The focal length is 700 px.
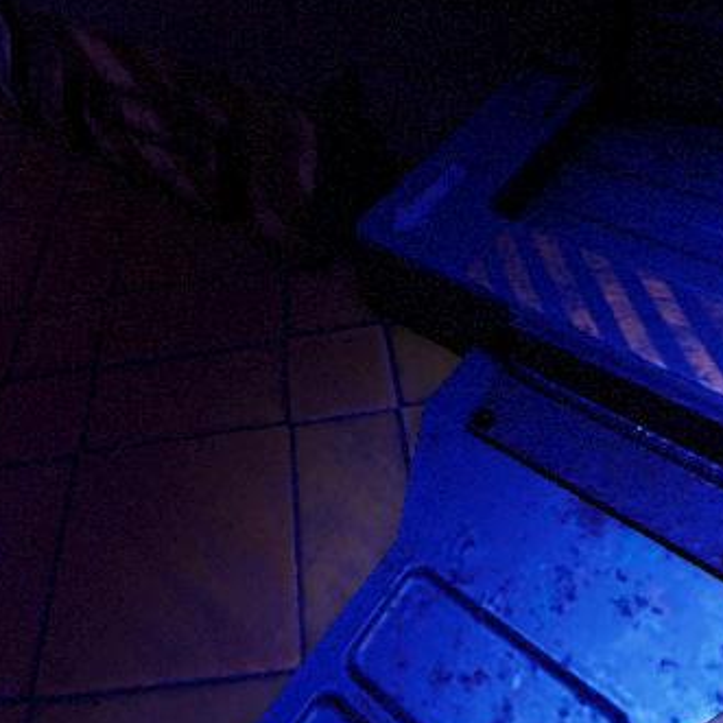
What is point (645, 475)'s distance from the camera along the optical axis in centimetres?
240

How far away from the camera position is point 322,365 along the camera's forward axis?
3.01 meters

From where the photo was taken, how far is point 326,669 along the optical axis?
225cm

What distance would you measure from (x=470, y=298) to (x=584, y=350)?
44 cm

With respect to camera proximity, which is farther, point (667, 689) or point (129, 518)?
point (129, 518)

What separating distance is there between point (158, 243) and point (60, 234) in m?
0.64

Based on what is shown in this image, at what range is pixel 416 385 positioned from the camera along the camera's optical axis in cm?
291

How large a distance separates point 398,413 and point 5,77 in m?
3.62

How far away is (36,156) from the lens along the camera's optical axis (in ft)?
14.0

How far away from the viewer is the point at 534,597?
2.31 meters

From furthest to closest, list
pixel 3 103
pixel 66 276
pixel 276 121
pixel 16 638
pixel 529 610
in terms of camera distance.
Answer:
pixel 3 103 > pixel 66 276 > pixel 276 121 > pixel 16 638 > pixel 529 610

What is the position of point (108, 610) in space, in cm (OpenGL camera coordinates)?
(-88, -84, -249)

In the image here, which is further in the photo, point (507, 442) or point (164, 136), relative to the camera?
point (164, 136)

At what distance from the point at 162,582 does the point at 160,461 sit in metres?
0.48

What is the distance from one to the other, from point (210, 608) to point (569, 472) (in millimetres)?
1271

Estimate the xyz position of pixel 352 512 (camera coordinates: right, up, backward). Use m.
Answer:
(-0.05, -0.52, -2.61)

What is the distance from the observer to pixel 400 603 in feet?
7.68

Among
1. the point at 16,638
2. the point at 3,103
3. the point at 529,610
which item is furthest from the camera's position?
the point at 3,103

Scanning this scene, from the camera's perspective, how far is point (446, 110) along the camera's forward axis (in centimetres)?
403

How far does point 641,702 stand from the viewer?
2.13 m

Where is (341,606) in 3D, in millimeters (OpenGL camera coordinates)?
(-79, -776, -2428)

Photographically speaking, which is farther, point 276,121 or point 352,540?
point 276,121

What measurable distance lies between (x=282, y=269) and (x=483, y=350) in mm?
1108
